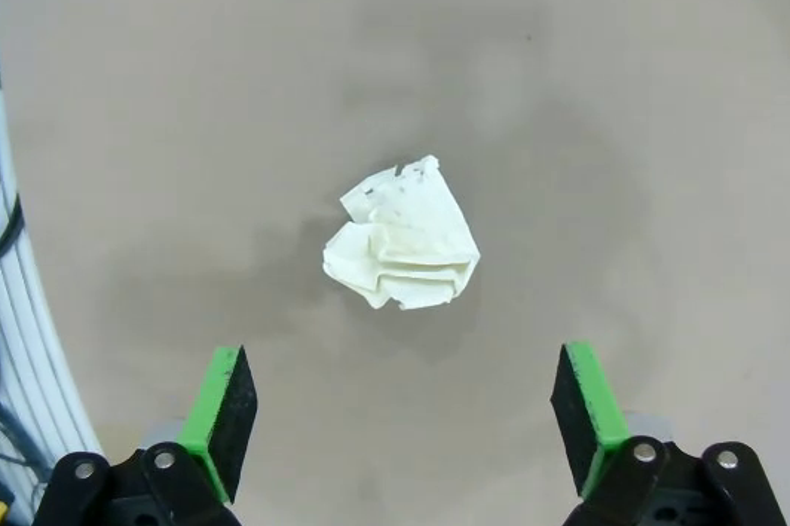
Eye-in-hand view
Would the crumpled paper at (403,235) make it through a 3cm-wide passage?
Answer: No.
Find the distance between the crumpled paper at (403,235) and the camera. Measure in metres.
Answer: 0.219m.
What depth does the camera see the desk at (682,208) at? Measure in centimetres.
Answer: 22.9cm.
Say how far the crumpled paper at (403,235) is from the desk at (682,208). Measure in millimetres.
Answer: 129mm.
